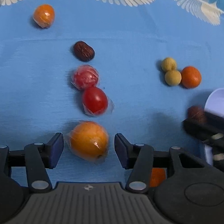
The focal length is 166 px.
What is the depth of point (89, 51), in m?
0.228
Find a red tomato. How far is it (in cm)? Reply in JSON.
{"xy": [95, 101], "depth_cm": 18.2}
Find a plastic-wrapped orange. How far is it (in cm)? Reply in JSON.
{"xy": [89, 141], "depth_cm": 15.1}
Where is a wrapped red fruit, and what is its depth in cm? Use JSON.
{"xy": [85, 77], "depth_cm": 19.6}
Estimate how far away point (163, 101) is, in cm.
22.7
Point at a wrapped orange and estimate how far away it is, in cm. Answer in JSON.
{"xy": [43, 15], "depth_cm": 23.6}
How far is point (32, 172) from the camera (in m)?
0.069
